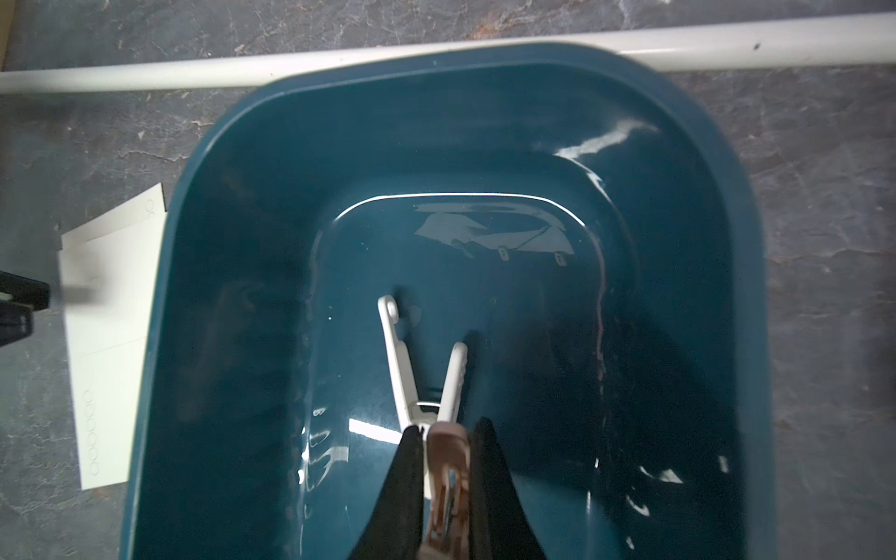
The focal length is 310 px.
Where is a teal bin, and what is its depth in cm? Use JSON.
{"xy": [518, 187], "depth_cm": 13.7}
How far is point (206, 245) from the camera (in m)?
0.115
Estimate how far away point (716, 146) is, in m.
0.066
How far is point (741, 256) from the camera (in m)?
0.063
